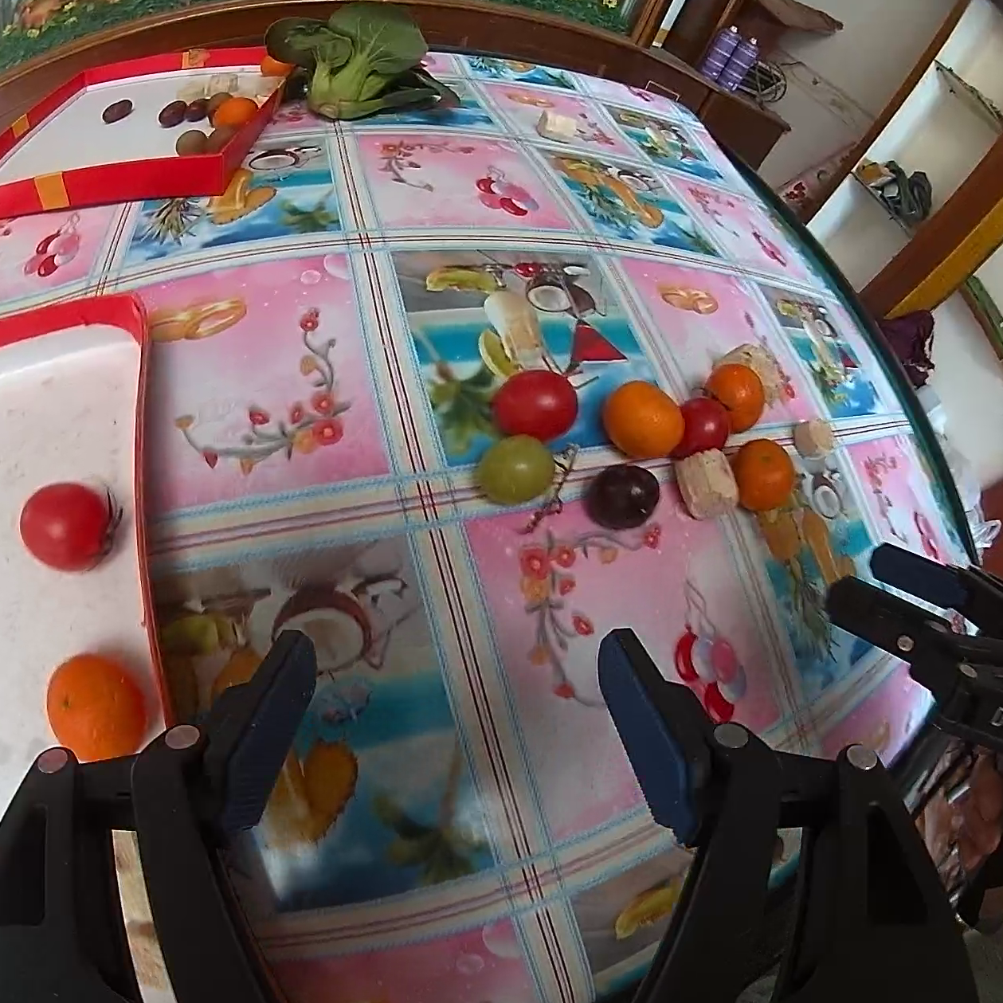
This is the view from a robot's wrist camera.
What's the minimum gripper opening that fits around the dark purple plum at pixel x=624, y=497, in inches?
1.2 in
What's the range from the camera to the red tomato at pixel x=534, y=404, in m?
0.179 m
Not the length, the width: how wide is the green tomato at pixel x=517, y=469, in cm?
3.1 cm
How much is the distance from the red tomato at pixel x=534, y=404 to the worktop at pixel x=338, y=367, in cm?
8.3 cm
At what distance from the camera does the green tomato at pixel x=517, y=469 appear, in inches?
6.8 in
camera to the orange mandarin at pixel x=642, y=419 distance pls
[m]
0.188 m
